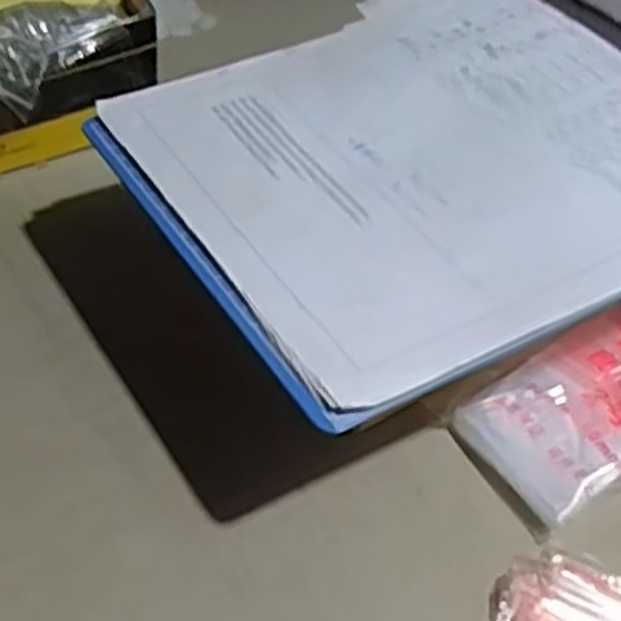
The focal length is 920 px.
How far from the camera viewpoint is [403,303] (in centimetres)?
36.5

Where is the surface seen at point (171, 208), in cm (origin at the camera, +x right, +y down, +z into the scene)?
(-6.1, -4.4, 40.1)

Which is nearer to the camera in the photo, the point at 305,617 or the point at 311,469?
the point at 305,617

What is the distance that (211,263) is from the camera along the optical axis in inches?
15.02

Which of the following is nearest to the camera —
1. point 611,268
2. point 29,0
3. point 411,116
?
point 611,268

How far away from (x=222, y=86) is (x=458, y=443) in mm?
212

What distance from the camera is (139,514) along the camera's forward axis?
379mm

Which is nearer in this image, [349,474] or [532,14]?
[349,474]

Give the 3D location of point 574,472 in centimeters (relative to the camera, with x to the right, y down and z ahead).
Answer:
(11.0, 7.0, 40.0)

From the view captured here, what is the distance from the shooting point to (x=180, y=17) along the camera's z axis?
669 mm

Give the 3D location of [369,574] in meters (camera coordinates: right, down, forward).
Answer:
(0.024, 0.107, 0.368)

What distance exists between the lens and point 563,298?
0.376 meters

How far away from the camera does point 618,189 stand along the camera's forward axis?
0.430 metres

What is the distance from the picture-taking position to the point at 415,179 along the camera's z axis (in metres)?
0.421

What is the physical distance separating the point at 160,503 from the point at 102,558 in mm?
36

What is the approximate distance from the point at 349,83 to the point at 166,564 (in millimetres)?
254

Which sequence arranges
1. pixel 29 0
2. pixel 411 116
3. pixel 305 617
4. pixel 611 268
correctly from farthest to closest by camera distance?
pixel 29 0, pixel 411 116, pixel 611 268, pixel 305 617

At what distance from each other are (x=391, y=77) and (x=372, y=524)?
226 mm

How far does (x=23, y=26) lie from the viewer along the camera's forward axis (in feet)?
1.558

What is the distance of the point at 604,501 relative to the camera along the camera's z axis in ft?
1.370

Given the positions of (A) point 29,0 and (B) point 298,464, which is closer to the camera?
(B) point 298,464

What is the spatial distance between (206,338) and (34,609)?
0.540 feet
